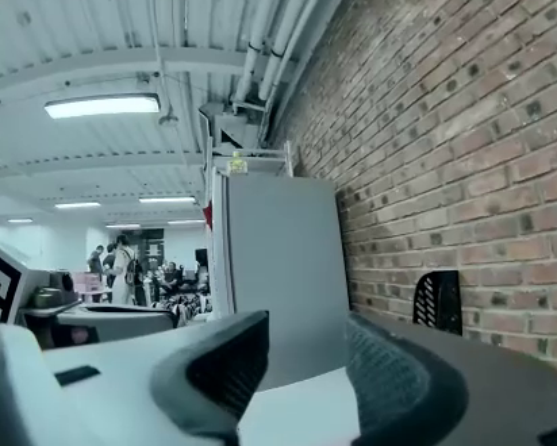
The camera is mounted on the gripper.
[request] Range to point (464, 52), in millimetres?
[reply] Roughly 309 millimetres from the viewpoint.
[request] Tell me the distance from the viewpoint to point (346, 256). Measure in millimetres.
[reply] Maybe 964 millimetres.
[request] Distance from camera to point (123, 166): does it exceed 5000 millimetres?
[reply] nope
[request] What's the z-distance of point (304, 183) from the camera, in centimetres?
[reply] About 89 centimetres from the camera.
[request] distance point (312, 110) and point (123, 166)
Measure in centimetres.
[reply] Around 312 centimetres, point to point.
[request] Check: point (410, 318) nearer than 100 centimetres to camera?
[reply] yep
